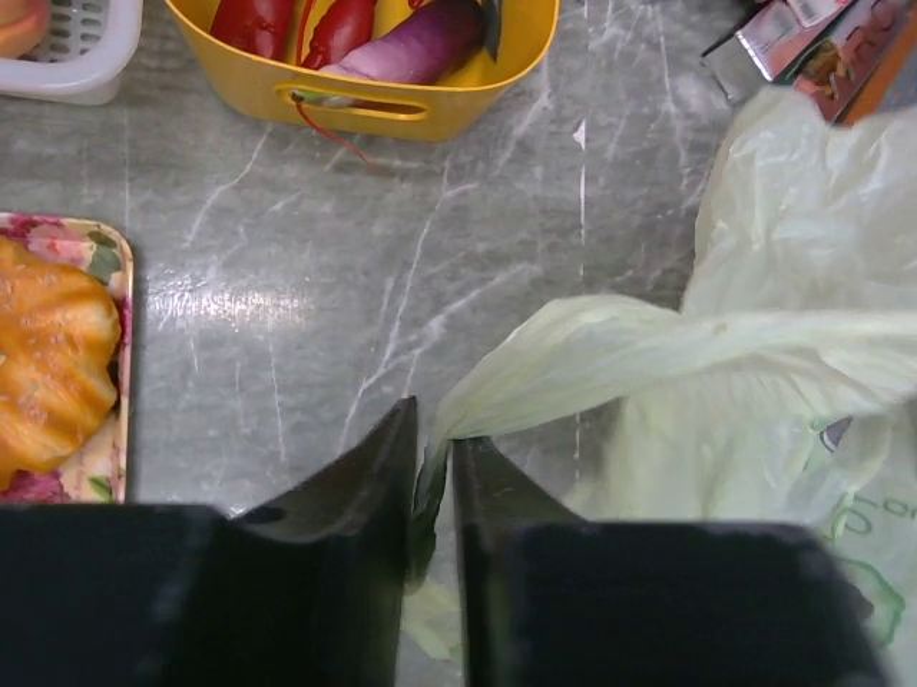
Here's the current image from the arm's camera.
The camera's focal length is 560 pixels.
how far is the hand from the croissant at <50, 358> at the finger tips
About 25.5 cm from the croissant at <50, 358>.
